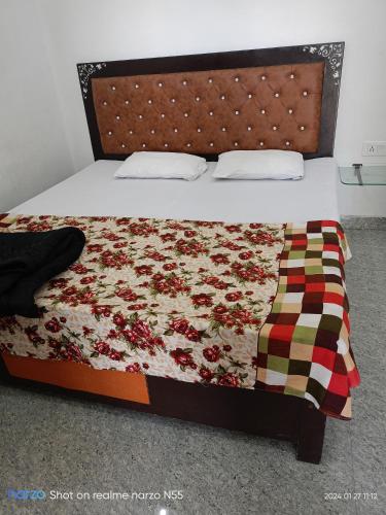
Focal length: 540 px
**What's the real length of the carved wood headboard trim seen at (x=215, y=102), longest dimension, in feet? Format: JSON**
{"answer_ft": 5.6}

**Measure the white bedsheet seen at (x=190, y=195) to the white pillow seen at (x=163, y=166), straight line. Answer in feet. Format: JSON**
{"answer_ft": 1.4}

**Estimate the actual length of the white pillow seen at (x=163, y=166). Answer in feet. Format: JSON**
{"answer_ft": 2.0}

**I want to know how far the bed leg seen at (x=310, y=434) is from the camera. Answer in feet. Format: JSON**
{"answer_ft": 7.2}

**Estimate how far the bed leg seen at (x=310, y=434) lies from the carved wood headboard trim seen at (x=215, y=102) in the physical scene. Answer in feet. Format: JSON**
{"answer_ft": 7.5}

